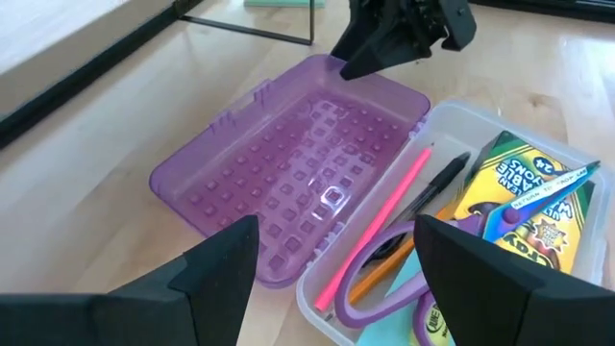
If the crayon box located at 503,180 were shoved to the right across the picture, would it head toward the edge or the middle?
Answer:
the edge
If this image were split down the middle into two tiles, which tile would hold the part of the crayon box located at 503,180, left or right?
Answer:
right
